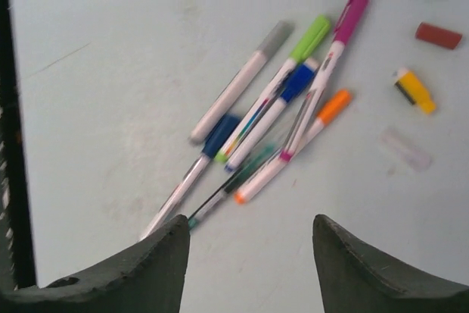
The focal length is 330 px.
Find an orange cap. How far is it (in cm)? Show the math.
Location: (336, 104)
Edges: (321, 120), (348, 91)
Size in pixels = √((348 − 321)² + (120 − 91)²) = 40 px
Real size ≈ 3.0 cm
Distance = focal length × real size / size in pixels = 330 × 3.0 / 40 = 24.8 cm
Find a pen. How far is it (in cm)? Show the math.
Location: (269, 45)
Edges: (192, 141), (288, 23)
Size in pixels = √((288 − 192)² + (141 − 23)²) = 152 px
Real size ≈ 12.2 cm
Distance = focal length × real size / size in pixels = 330 × 12.2 / 152 = 26.5 cm
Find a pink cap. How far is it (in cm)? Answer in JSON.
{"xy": [346, 26], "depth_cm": 24.7}
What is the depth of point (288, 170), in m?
0.27
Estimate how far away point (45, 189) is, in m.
0.30
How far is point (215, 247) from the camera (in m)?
0.28
